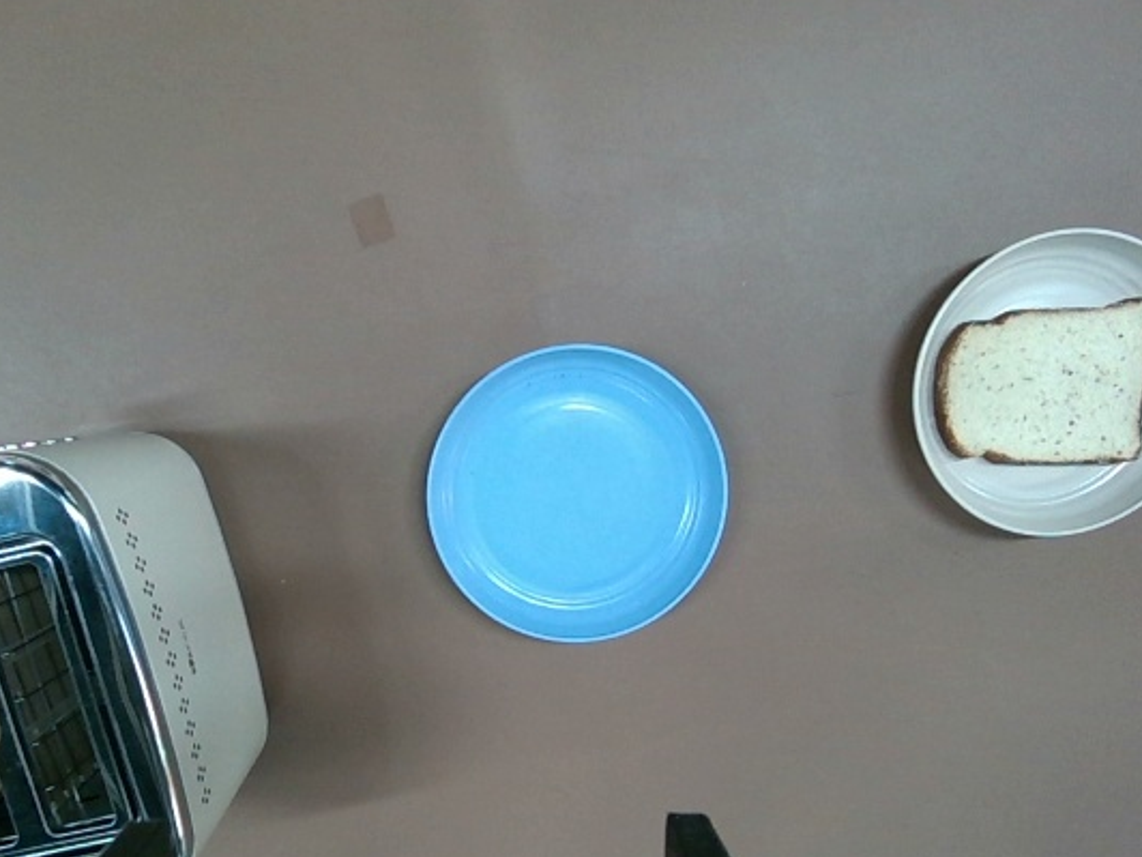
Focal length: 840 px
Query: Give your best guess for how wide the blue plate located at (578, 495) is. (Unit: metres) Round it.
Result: 0.20
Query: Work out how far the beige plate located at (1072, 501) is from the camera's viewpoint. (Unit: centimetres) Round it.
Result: 56
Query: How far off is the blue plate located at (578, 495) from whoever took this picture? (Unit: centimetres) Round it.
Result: 57
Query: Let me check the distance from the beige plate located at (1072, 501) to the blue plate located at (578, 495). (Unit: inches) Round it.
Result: 13
